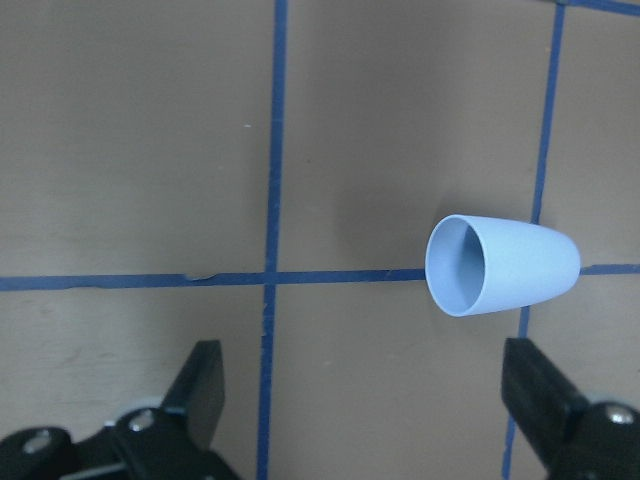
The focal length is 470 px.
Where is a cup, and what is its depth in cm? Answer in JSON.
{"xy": [487, 264], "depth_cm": 32.9}
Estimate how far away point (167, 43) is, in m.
0.33
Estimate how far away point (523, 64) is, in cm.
40.0
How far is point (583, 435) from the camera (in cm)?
9.4
